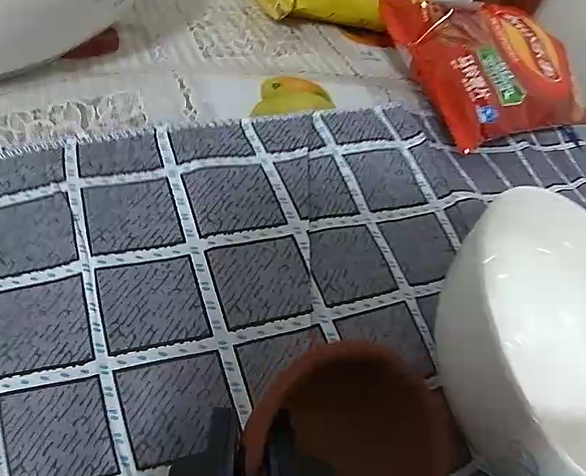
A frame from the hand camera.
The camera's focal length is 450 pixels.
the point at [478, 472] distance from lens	0.145 m.
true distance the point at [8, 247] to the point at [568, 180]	0.364 m.
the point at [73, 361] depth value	0.132 m.
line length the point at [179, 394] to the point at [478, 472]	0.119 m.
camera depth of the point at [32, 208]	0.158 m.
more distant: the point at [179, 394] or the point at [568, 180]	The point at [568, 180].
